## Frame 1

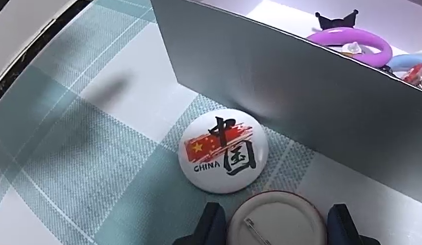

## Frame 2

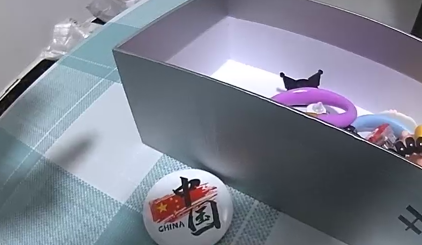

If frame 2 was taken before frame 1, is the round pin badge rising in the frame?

Yes

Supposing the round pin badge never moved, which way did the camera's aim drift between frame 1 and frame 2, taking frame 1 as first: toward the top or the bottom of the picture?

The top

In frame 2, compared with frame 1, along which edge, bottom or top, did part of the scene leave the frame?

Bottom

